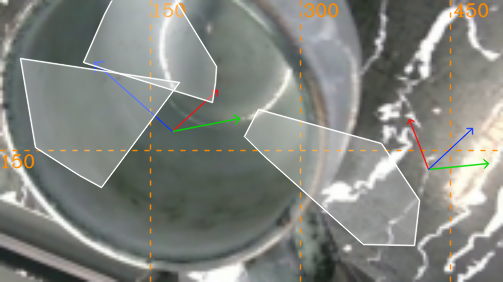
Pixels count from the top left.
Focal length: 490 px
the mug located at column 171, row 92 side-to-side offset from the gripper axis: 33 mm left
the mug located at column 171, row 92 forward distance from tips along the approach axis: 83 mm
